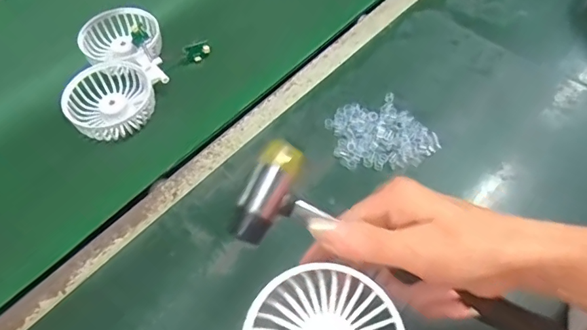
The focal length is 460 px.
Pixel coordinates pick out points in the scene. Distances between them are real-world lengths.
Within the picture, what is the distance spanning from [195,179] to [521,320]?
0.293 meters

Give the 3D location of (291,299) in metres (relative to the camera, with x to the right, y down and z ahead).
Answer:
(-0.001, 0.085, 0.292)

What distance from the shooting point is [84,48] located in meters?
0.515

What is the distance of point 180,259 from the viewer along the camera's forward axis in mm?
389

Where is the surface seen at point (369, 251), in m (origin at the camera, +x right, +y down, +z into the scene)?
(0.042, 0.048, 0.254)

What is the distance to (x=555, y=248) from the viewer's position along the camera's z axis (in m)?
0.257

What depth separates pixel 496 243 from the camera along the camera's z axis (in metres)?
0.255

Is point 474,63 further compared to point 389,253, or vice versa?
point 474,63

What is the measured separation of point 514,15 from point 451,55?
11.7cm

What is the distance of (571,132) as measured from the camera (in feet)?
1.701

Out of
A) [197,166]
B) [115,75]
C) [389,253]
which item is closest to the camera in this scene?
[389,253]

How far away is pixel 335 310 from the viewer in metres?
0.286

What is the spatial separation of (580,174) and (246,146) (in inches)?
15.47

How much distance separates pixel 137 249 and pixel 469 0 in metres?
0.482

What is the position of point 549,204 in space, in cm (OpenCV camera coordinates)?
(32.0, 5.0, 58.0)

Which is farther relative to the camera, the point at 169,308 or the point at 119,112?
the point at 119,112

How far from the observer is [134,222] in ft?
1.360

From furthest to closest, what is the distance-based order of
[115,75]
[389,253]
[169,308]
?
[115,75], [169,308], [389,253]

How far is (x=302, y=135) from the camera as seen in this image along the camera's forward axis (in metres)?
0.451

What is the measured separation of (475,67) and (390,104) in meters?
0.125

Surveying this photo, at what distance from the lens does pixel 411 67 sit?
54.8 centimetres

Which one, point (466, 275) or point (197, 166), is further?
point (197, 166)
